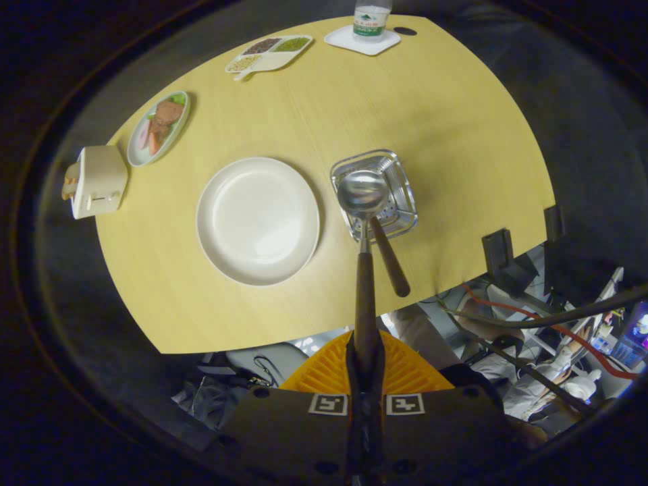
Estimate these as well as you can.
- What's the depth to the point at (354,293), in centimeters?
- Close to 34.8 cm.
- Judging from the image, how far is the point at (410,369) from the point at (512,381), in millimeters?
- Straight line: 957 mm.
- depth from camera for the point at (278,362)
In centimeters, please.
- About 78.4 cm.
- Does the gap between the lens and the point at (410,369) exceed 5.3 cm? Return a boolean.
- True
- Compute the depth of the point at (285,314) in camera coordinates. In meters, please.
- The depth is 0.371 m.
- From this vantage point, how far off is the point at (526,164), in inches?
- 10.2 in or so.
